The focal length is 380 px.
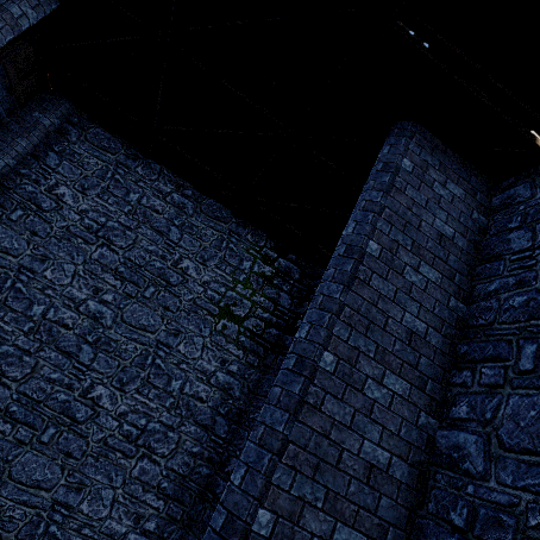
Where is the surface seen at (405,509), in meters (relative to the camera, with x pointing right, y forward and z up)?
(1.36, 4.08, -2.37)

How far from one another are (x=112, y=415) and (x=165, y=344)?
1809 mm

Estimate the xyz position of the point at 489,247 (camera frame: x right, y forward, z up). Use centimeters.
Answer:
(305, 520, 33)

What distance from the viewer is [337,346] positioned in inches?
166

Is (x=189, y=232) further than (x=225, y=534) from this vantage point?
Yes

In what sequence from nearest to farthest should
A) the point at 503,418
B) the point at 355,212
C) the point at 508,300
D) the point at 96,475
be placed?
the point at 503,418 → the point at 508,300 → the point at 355,212 → the point at 96,475

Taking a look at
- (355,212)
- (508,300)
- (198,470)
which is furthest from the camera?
(198,470)

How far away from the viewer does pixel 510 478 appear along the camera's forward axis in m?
3.45

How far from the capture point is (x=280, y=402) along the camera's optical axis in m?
4.01

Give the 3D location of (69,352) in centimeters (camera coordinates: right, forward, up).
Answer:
(-442, 879, -176)

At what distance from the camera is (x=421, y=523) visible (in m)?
4.02

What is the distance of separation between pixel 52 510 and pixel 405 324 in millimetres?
7955

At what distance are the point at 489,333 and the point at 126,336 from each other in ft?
25.1

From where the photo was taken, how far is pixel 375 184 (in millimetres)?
5133

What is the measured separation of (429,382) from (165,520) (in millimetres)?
7104

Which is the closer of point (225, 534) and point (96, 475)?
point (225, 534)

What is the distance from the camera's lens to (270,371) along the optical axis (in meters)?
9.95

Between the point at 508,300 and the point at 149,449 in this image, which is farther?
the point at 149,449

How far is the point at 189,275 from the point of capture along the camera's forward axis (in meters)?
10.1

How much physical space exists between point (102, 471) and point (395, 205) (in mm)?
8055

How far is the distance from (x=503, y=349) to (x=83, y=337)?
27.1 feet

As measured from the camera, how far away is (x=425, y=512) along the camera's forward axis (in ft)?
13.3

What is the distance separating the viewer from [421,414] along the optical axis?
440 cm
